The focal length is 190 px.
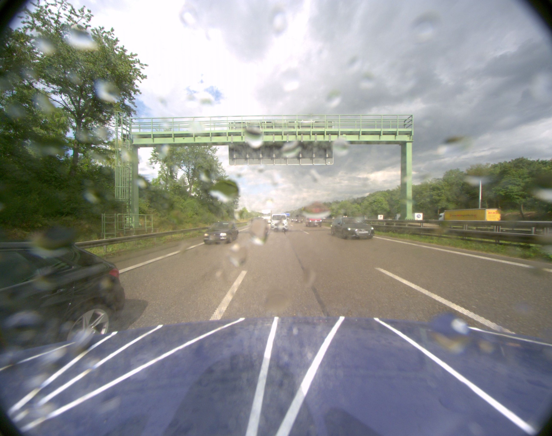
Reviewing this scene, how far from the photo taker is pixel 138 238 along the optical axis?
455 inches

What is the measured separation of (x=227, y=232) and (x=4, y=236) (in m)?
9.82

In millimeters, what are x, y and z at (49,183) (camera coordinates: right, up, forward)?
(-14655, 2368, 12501)

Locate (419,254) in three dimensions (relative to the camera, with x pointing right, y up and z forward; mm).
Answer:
(5842, -1390, 7958)

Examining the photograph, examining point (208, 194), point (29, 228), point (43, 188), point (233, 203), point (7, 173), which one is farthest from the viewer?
point (233, 203)

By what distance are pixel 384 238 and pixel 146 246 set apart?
604 inches

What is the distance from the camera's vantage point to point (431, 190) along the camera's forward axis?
7048 centimetres

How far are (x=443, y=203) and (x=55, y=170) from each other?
3492 inches

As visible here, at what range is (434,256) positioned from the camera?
295 inches

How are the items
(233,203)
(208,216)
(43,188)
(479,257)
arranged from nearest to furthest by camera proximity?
1. (479,257)
2. (43,188)
3. (208,216)
4. (233,203)

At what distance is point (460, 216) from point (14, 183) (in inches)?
2809

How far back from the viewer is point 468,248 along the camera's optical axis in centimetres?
803

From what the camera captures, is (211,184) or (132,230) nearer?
(132,230)

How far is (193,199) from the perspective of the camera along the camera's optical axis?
35.6 meters

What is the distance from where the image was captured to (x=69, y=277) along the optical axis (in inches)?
86.9

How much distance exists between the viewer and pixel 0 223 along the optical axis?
888cm

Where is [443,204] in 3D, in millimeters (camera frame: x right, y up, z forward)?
(56548, 5241, 65978)

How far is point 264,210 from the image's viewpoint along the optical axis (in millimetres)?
57000

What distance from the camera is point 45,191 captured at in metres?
11.4

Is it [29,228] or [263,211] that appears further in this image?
[263,211]

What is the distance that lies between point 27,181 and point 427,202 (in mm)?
89415

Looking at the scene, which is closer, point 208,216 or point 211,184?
point 208,216

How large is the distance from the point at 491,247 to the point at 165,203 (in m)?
26.8
